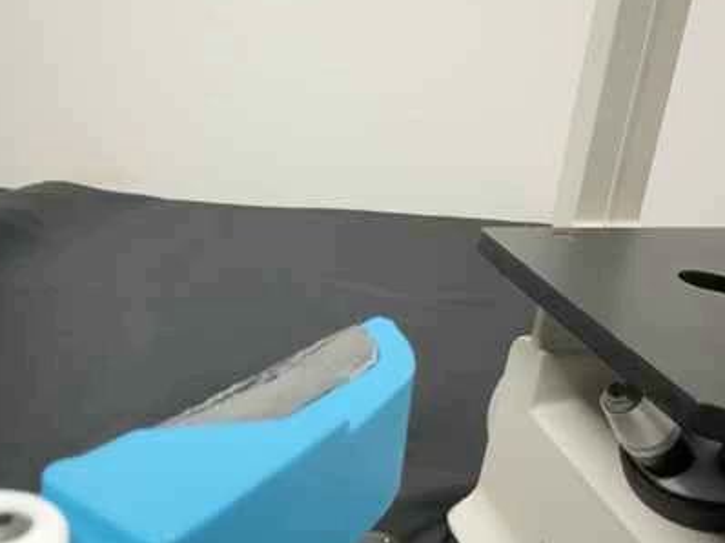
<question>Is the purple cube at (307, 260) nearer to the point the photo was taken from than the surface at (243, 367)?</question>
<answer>Can't see any purple cube.</answer>
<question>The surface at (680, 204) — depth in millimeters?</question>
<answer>1149</answer>
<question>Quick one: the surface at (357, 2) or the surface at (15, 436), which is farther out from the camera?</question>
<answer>surface at (357, 2)</answer>
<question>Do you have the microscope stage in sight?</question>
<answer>Yes.</answer>
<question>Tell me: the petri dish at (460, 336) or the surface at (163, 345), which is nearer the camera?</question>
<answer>Not visible.</answer>
